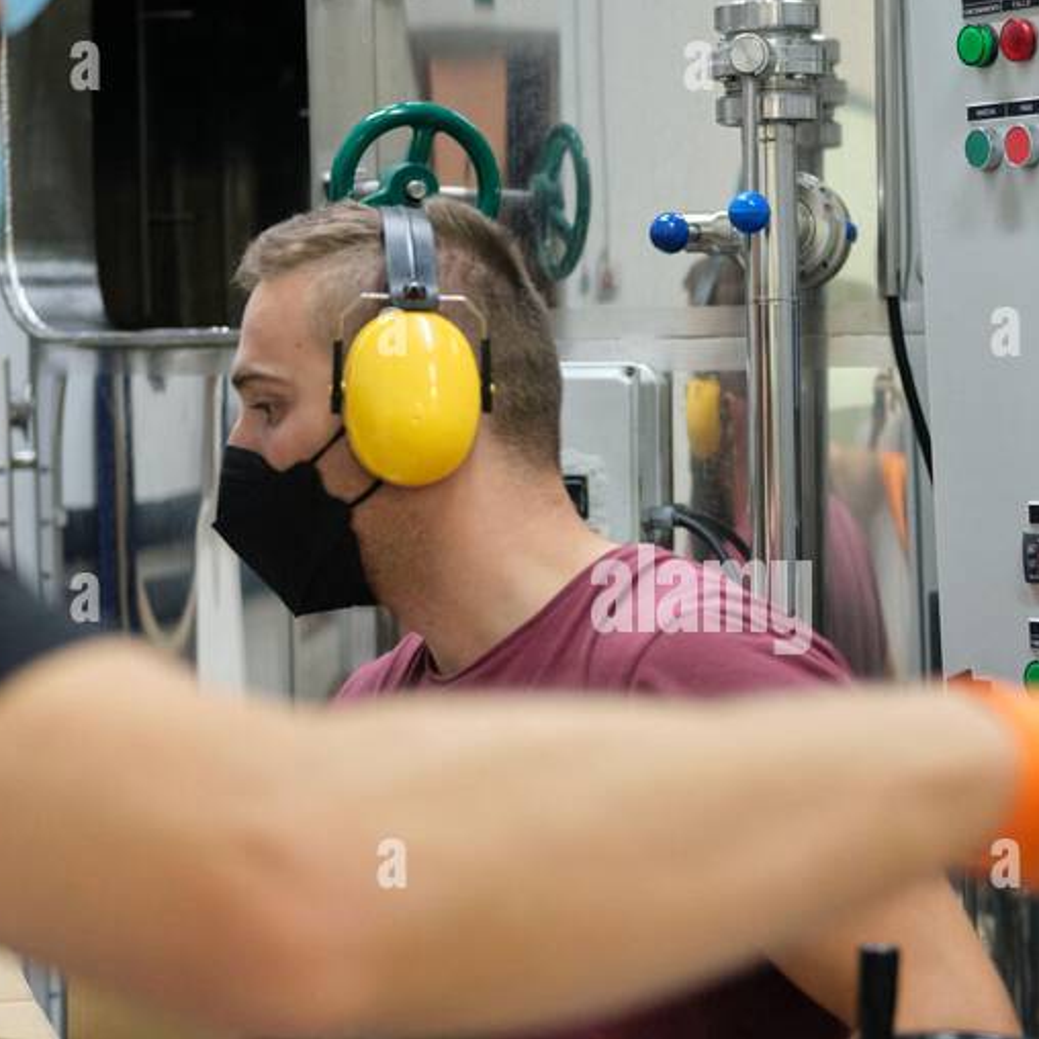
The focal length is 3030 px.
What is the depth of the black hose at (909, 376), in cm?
297.7
